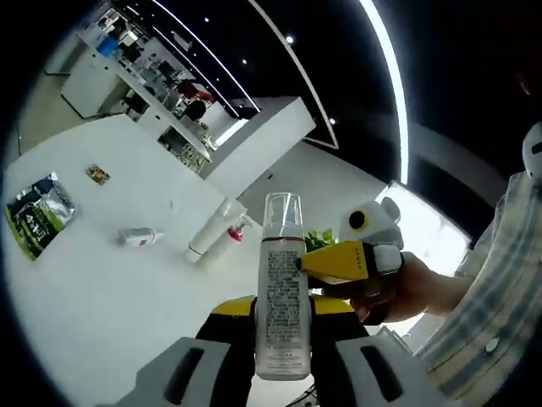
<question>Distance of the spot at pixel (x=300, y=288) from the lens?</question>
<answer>Looks like 88mm.</answer>
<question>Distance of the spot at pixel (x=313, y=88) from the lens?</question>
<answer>Looks like 2267mm.</answer>
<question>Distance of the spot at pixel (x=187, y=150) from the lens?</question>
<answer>Looks like 2731mm.</answer>
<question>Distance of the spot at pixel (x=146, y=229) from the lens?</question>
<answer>Looks like 281mm.</answer>
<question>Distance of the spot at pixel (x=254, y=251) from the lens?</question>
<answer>Looks like 860mm.</answer>
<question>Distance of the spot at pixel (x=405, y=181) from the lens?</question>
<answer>Looks like 2061mm.</answer>
